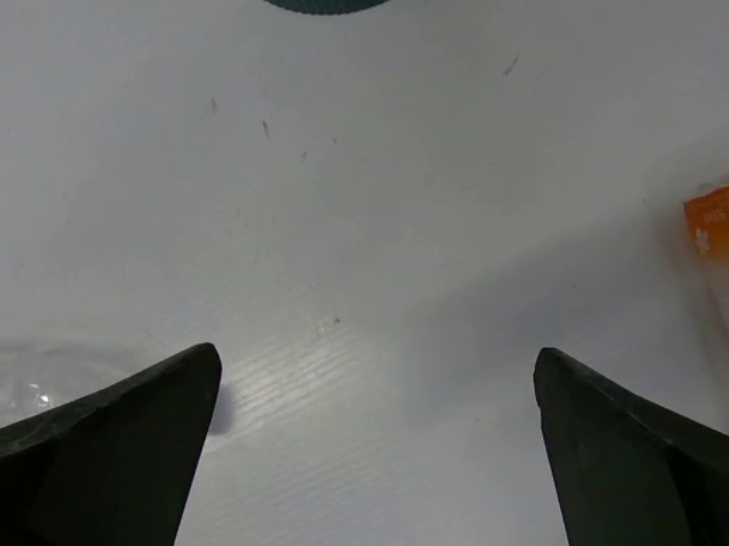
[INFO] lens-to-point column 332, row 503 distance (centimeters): 31
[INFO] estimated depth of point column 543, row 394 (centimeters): 14
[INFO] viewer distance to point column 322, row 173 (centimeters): 32
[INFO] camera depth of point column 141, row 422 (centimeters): 11
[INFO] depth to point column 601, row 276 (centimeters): 30
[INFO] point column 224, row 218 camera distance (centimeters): 33
